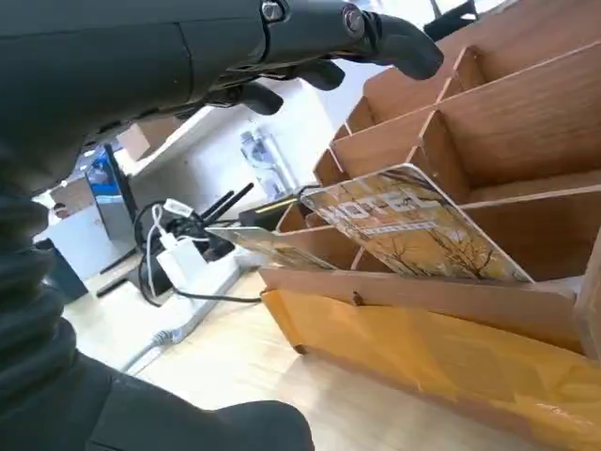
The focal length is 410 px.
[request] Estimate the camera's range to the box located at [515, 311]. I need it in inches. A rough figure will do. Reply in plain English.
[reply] Estimated at 4 inches.
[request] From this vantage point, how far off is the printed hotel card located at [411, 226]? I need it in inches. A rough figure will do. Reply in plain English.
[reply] 4 inches from the camera.
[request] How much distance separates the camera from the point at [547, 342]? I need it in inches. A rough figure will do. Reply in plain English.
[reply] About 4 inches from the camera.
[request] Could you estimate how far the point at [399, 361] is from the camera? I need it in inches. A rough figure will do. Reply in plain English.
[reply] Approximately 7 inches.
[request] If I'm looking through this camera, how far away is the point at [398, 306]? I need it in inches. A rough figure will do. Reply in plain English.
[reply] Estimated at 6 inches.
